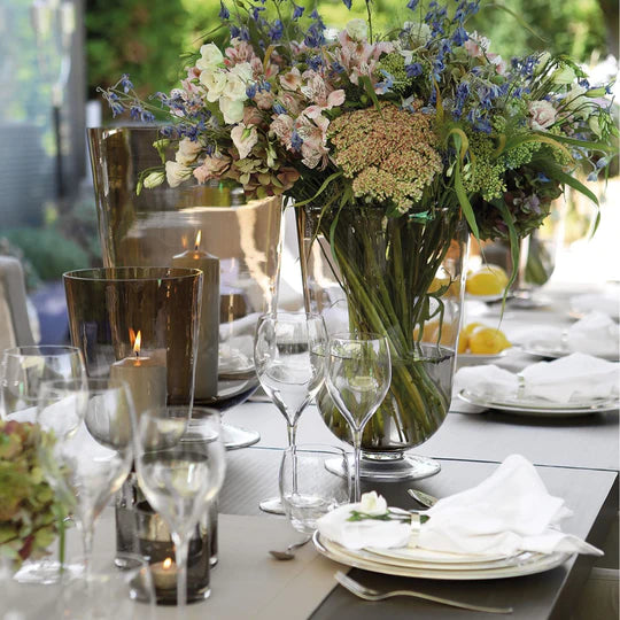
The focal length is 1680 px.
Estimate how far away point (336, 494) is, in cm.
205.3
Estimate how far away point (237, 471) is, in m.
2.246
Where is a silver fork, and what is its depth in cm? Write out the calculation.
Position in the image: (415, 594)
Opposite edges: (336, 580), (511, 612)
Size in the image = √((511 - 336)² + (612 - 580)²) = 178 px
Actual size ≈ 18.7 cm
Distance from the camera = focal length · actual size / size in the image = 1680 · 18.7 / 178 = 176.5 cm
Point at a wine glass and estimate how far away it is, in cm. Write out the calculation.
Position in the image: (288, 367)
Opposite edges: (279, 512), (293, 312)
Size in the image = √((293 - 279)² + (512 - 312)²) = 200 px
Actual size ≈ 24.4 cm
Distance from the camera = focal length · actual size / size in the image = 1680 · 24.4 / 200 = 205.0 cm
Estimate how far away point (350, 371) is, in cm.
200.5
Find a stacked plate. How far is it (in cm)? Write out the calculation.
Position in the image: (436, 562)
Opposite edges: (317, 550), (560, 564)
Size in the image = √((560 - 317)² + (564 - 550)²) = 243 px
Actual size ≈ 25.9 cm
Distance from the camera = focal length · actual size / size in the image = 1680 · 25.9 / 243 = 179.1 cm
